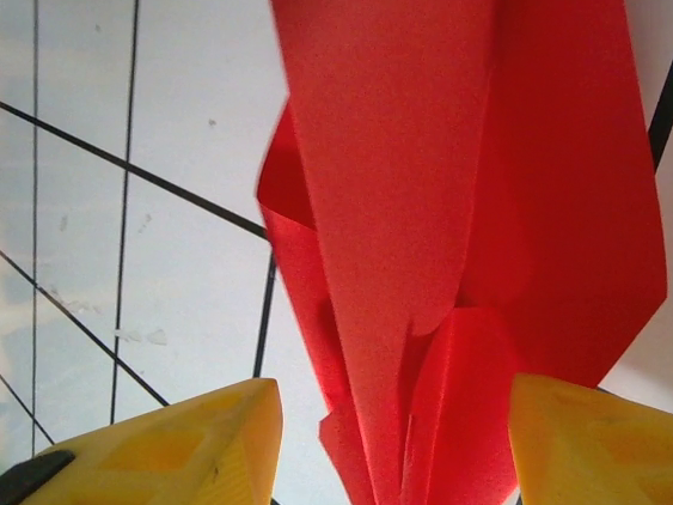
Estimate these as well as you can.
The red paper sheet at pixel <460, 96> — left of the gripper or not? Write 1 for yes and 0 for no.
0
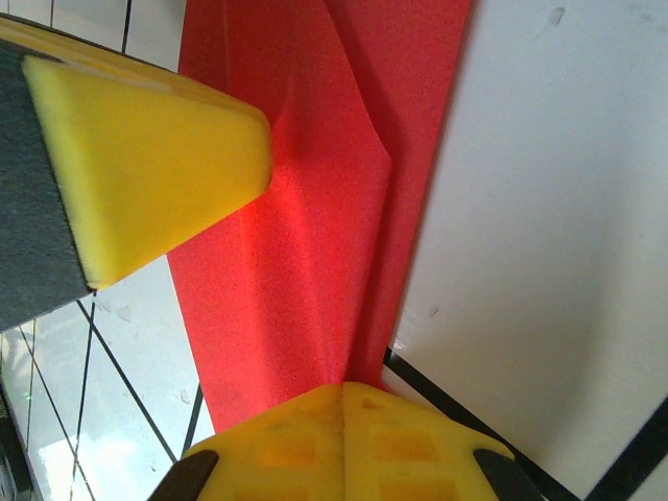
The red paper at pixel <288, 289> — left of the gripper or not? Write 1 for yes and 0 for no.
1
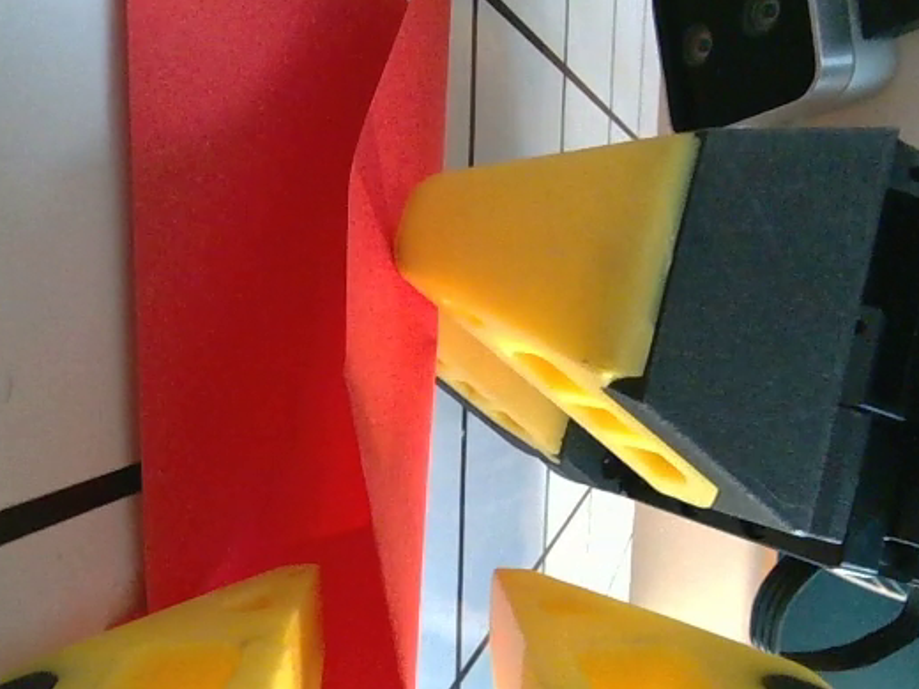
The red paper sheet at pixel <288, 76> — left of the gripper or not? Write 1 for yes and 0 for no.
1
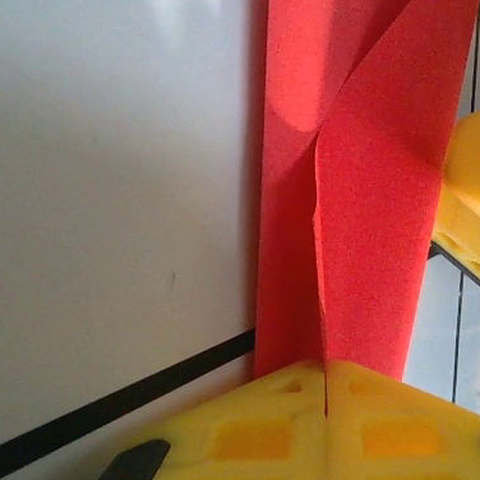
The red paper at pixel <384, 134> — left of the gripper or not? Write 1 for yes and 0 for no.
0
